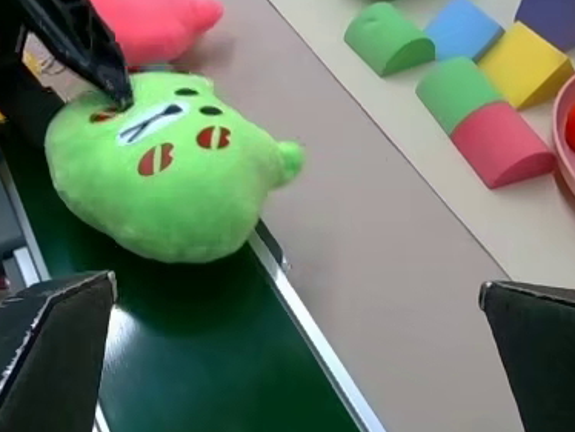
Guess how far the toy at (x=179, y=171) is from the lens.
Approx. 9.2 in.

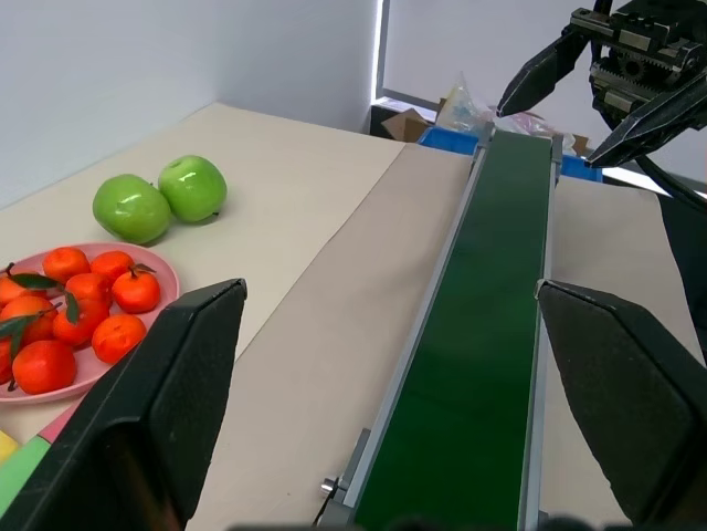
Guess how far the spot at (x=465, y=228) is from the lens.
Approx. 16.3 in.

